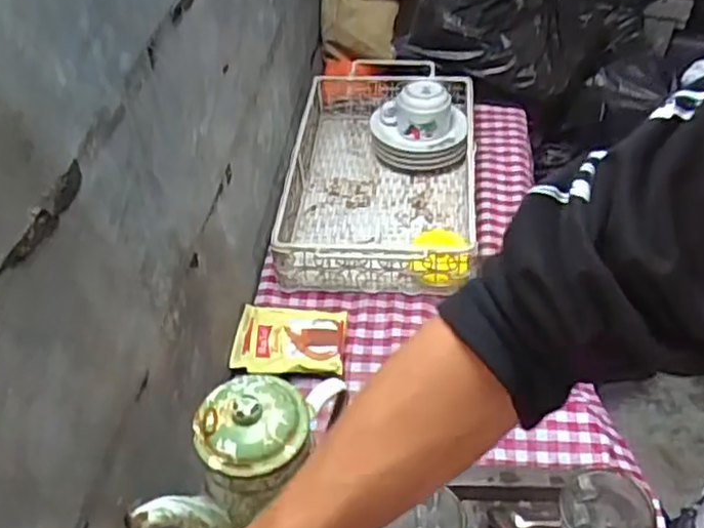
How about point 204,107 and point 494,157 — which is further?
point 494,157

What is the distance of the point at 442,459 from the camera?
352 mm

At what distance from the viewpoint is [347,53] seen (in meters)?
1.22

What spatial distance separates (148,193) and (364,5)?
2.546 ft

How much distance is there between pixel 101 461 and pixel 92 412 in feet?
0.15

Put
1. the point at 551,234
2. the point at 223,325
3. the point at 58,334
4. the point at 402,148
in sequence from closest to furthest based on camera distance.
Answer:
the point at 551,234
the point at 58,334
the point at 223,325
the point at 402,148

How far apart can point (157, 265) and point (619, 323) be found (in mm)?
413

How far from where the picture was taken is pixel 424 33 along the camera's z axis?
3.867ft

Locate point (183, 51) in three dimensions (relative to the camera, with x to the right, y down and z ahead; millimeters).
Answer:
(-151, -190, 637)

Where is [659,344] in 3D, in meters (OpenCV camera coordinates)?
(0.125, 0.033, 0.281)

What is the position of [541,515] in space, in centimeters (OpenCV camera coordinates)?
(19.1, 25.4, 70.1)

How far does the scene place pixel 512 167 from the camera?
109.2 centimetres

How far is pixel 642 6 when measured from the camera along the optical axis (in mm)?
1523

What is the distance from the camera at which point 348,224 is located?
0.97 meters

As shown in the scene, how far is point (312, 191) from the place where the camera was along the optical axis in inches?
40.64

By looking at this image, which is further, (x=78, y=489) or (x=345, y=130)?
(x=345, y=130)

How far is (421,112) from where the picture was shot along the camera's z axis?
1028 mm

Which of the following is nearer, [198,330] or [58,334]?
[58,334]

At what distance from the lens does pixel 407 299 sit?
0.88m

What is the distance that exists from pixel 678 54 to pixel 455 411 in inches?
62.90

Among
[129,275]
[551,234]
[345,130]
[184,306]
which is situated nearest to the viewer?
[551,234]

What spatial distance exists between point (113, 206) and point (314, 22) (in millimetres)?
736

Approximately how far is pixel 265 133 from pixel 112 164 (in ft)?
1.31
